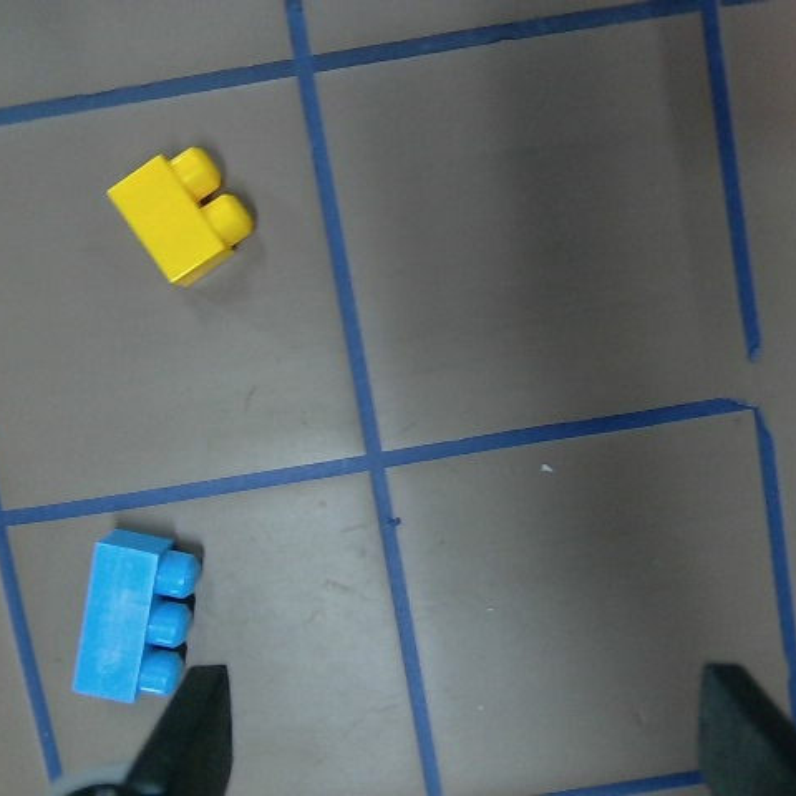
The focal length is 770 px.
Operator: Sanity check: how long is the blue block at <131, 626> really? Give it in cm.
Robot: 9.8
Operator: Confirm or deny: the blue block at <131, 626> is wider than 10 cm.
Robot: Nope
